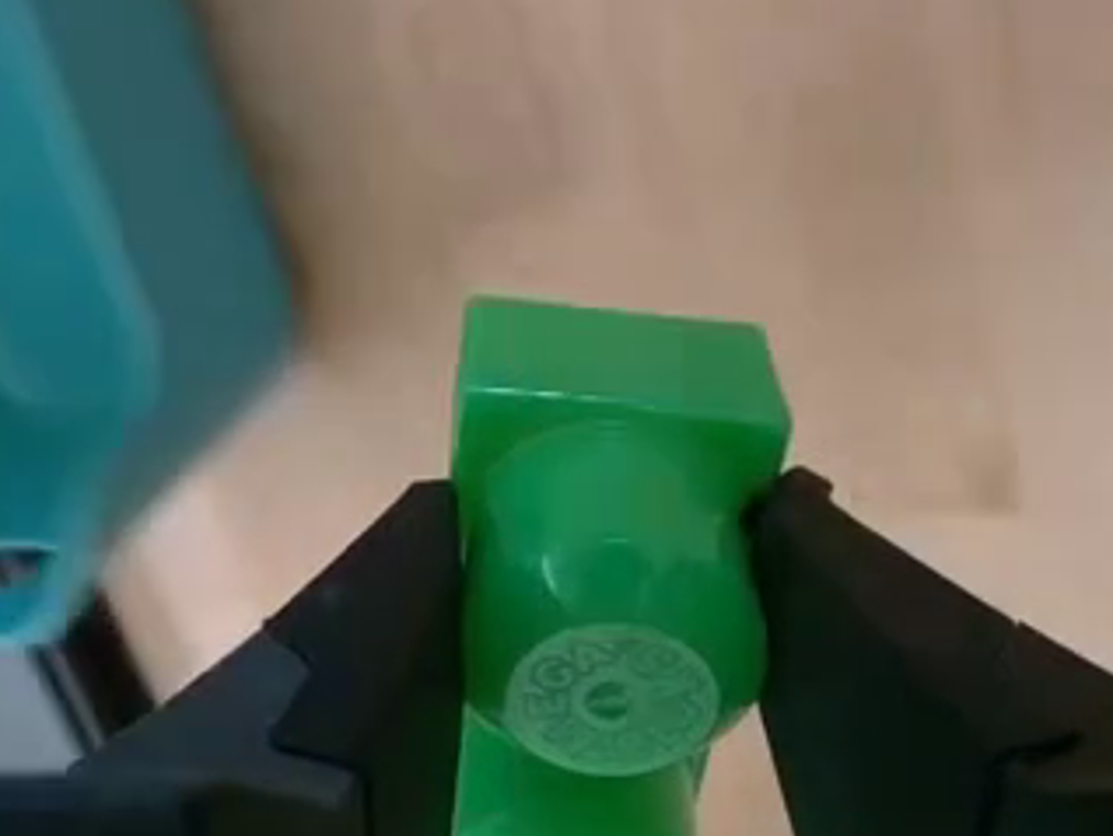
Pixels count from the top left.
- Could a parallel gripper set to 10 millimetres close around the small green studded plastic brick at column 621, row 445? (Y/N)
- N.
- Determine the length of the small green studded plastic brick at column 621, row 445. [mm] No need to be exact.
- Approximately 40 millimetres.
